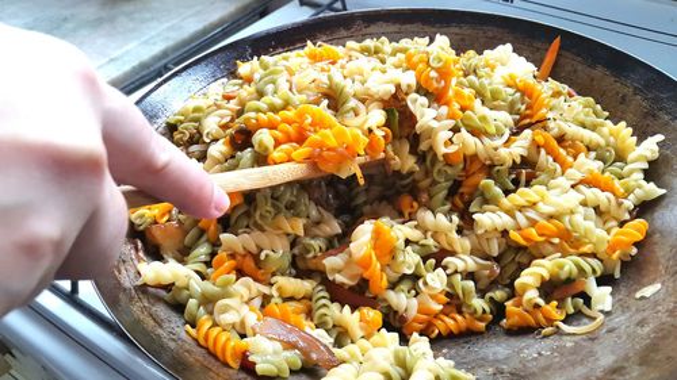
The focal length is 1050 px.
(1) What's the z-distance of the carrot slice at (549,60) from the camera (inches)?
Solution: 27 in
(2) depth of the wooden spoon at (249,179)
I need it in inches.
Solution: 23 in
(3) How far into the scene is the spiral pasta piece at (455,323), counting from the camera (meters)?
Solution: 0.59 m
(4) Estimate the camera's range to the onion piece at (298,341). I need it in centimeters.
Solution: 55 cm
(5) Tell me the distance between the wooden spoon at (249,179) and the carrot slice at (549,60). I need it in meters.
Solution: 0.24 m
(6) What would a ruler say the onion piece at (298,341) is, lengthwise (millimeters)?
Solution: 47 mm
